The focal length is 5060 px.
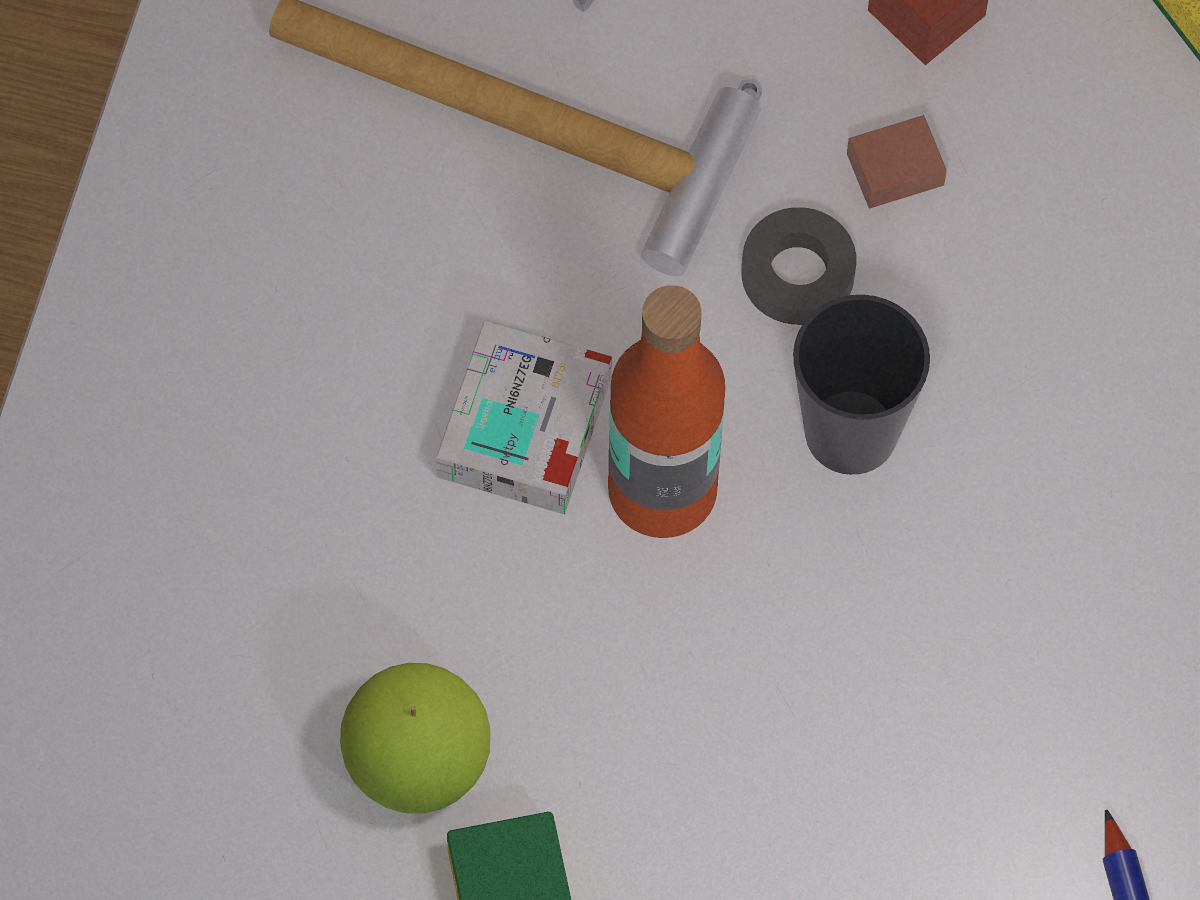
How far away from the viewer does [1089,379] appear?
9.182 feet

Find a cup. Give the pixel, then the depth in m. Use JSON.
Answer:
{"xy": [858, 379], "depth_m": 2.778}

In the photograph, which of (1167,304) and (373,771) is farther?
(1167,304)

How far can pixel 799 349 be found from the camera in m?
2.69

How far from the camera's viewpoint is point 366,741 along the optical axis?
2644 millimetres

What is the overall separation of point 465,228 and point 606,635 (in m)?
0.26

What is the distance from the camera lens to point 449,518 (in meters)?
2.76

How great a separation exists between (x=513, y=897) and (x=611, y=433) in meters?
0.25

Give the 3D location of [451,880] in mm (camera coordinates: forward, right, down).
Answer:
(2682, -79, 228)

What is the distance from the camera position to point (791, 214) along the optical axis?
9.237 feet

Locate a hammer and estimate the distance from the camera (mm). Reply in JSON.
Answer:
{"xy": [550, 122], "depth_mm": 2831}

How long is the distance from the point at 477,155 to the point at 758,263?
0.17 m

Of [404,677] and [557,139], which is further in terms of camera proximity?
[557,139]

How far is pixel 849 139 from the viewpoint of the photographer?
2.83m

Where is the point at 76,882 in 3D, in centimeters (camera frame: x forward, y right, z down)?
(268.0, -27.7, 22.9)

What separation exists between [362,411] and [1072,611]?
404 mm

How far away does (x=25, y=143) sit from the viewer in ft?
12.60

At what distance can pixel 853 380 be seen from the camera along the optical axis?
2780mm
